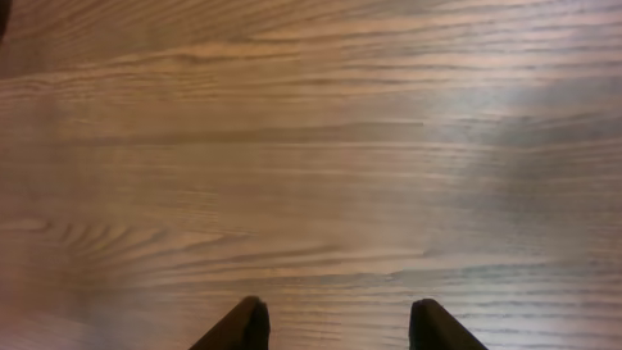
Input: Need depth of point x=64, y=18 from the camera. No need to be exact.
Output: 42 centimeters
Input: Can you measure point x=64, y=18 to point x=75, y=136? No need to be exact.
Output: 12 centimeters
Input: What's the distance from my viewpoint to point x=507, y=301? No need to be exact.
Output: 27 centimeters
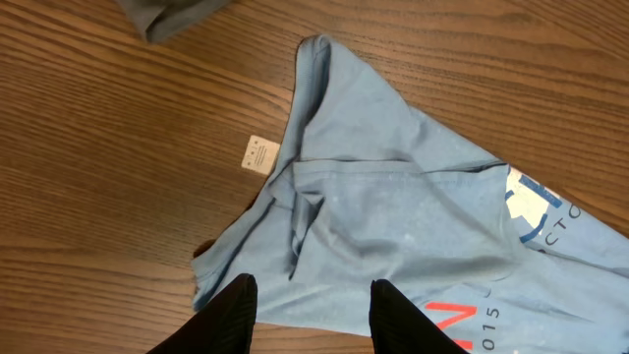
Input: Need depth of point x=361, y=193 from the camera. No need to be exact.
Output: 27 centimeters
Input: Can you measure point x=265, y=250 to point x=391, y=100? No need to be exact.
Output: 16 centimeters
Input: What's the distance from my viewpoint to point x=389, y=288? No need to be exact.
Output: 8 centimeters
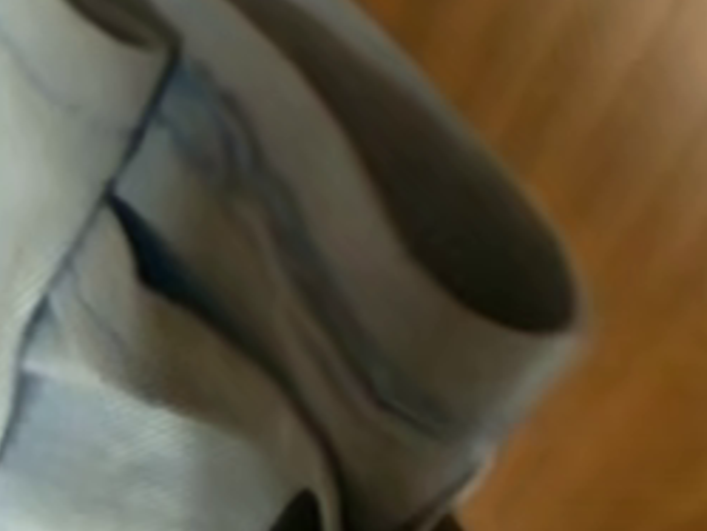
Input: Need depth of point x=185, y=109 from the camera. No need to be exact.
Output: 11 centimeters
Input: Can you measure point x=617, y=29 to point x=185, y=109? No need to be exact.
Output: 5 centimeters
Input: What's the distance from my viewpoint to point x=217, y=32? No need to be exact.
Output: 11 centimeters
